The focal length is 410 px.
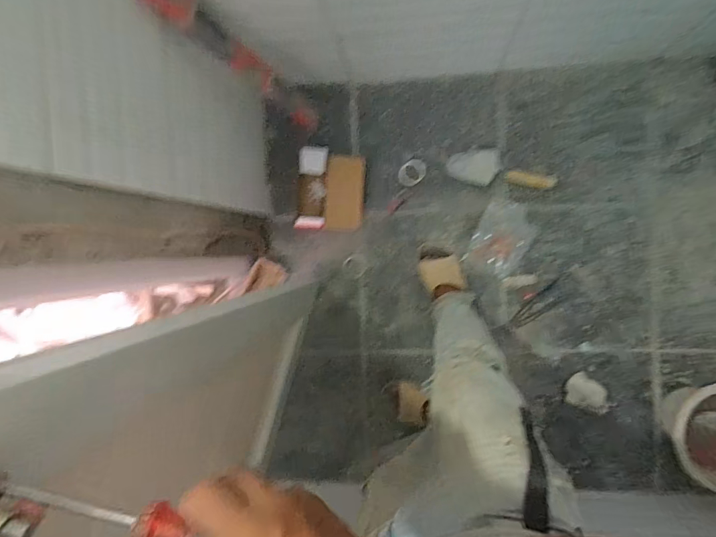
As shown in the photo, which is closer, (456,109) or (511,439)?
(511,439)

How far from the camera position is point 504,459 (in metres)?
0.468

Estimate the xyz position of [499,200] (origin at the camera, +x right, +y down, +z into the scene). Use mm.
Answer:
(353, -168, 1008)

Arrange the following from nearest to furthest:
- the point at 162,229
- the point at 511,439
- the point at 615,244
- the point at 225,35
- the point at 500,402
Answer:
the point at 511,439 < the point at 500,402 < the point at 162,229 < the point at 225,35 < the point at 615,244

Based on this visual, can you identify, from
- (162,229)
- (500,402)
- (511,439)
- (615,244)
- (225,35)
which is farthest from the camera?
(615,244)

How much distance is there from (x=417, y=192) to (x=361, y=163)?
162 mm

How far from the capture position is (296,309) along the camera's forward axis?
109.2cm

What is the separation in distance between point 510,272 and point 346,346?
1.516 ft

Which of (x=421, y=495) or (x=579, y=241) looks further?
(x=579, y=241)

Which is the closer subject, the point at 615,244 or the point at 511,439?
the point at 511,439

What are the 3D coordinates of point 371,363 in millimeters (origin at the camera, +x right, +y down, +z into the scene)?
(37, 248, 1070)

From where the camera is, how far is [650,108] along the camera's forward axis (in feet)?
3.052

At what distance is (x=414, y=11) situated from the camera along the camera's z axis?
3.099 ft

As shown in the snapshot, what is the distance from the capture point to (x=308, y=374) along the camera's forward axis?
3.567 feet

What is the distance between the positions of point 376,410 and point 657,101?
0.995 m

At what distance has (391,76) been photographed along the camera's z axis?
1.019 metres

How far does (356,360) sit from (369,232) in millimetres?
337

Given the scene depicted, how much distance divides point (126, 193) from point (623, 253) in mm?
1017

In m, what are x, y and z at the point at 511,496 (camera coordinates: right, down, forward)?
(0.164, 0.243, 0.431)

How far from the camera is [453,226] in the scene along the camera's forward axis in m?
1.043

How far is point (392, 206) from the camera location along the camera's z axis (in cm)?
105.4

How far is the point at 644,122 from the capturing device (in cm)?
94.5

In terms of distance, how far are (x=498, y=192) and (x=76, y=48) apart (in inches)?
33.57
